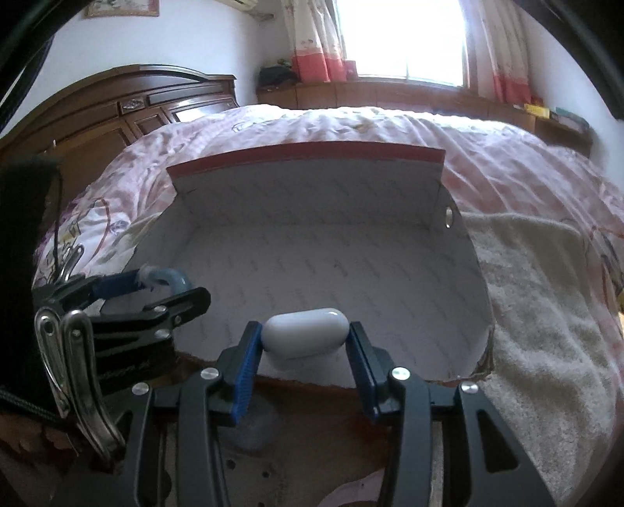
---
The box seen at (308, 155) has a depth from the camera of 19 centimetres.
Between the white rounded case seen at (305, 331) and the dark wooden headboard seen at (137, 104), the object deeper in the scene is the dark wooden headboard.
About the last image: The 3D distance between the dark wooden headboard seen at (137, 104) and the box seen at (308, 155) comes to 128 centimetres.
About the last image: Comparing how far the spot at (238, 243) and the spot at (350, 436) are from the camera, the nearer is the spot at (350, 436).
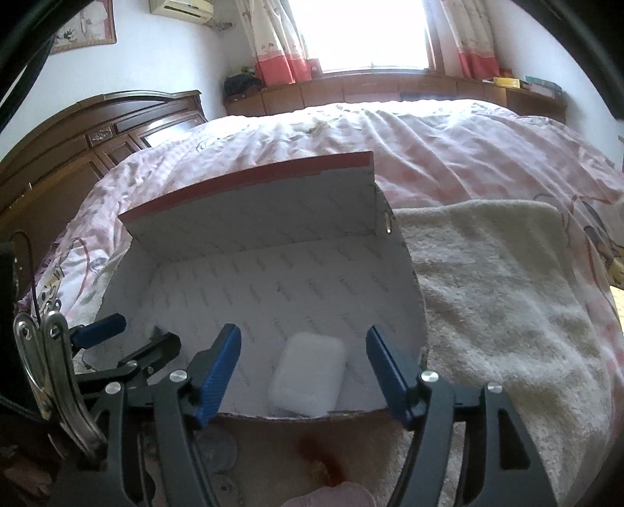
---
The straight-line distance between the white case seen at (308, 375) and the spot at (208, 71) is 256 centimetres.
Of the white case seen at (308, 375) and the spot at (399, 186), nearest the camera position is the white case seen at (308, 375).
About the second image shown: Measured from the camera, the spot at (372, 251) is 21 centimetres away.
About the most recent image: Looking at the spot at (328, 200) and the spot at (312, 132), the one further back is the spot at (312, 132).
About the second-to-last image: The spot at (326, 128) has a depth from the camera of 42 centimetres.
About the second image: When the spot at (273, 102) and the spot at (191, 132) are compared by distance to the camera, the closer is the spot at (191, 132).
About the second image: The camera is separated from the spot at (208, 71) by 157 centimetres.
